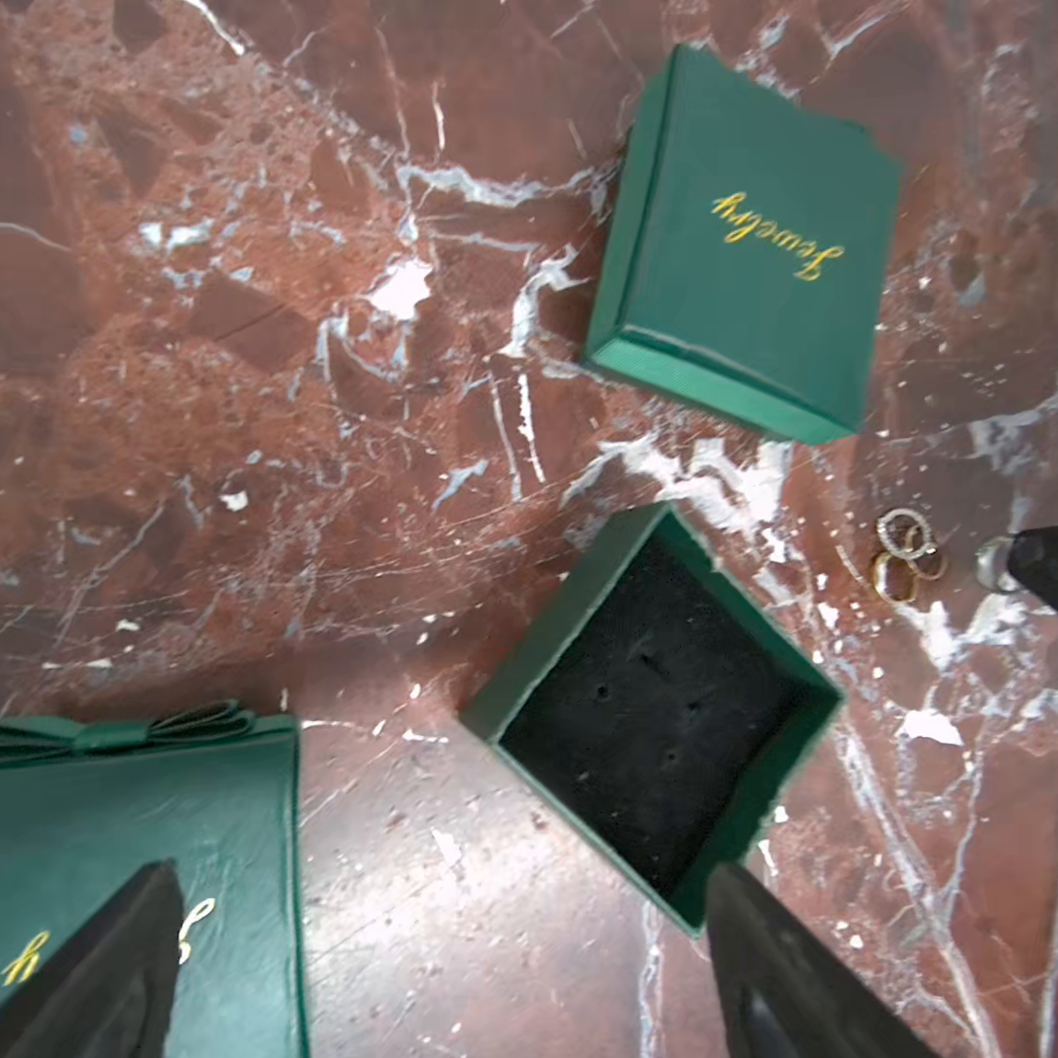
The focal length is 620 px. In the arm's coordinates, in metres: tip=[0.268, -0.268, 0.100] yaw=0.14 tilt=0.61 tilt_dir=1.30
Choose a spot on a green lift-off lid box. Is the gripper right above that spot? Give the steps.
Green lift-off lid box: pixel (649, 707)
Going straight down, the gripper lands at: (366, 763)
Error right in the image ~ 0.082 m
Error up in the image ~ 0.015 m
Image right, in the arm's axes = (cos(yaw), sin(yaw)) = (cos(0.14), sin(0.14)) = (0.990, 0.140)
Image up, in the arm's axes = (-sin(yaw), cos(yaw)) = (-0.140, 0.990)
Move = error right * image right + error up * image up = 0.082 * (0.990, 0.140) + 0.015 * (-0.140, 0.990) = (0.079, 0.026) m
New position = tip + move = (0.268, -0.268) + (0.079, 0.026) = (0.347, -0.242) m
Distance to move = sqrt(0.079**2 + 0.026**2) = 0.083 m
Lined up (within 0.02 m)? 0.083 >= 0.02, so no
